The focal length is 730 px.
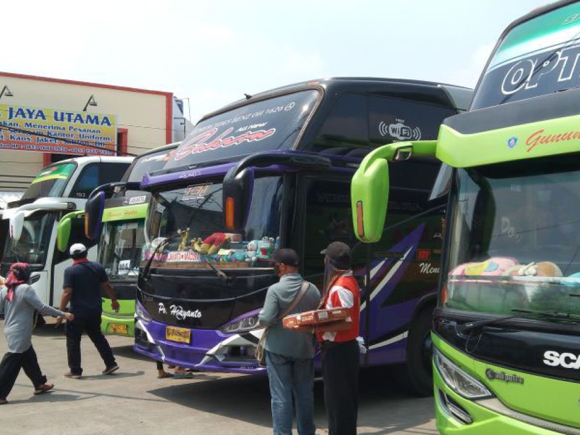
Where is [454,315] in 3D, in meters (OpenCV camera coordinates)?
(1.02, 0.61, 4.54)

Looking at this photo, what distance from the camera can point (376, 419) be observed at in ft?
24.4

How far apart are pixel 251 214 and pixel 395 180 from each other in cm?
181

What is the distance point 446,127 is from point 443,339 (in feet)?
4.71

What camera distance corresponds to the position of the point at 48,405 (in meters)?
8.20

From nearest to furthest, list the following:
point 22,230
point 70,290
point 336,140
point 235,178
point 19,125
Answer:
point 235,178, point 336,140, point 70,290, point 22,230, point 19,125

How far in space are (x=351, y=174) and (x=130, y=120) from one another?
1902cm

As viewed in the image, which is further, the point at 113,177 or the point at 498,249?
the point at 113,177

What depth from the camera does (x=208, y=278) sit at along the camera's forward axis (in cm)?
749

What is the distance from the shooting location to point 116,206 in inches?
510

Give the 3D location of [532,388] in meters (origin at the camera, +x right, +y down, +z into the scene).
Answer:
(1.29, 0.91, 3.90)

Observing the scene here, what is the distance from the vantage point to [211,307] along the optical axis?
7404 mm

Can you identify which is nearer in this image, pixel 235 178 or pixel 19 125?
pixel 235 178

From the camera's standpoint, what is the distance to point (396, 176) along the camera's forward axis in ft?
26.9

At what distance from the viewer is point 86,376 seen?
32.9 ft

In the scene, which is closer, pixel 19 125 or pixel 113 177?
pixel 113 177

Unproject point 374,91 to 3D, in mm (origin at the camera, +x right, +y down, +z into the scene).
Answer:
(960, -1425, 8254)

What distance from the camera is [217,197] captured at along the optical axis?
25.3ft

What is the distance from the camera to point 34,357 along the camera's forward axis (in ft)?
28.6

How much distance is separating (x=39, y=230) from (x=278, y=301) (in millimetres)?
10362

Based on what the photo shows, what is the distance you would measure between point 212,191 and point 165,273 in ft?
3.53

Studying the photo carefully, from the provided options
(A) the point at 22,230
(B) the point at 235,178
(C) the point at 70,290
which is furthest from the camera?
(A) the point at 22,230

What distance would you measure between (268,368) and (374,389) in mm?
3063
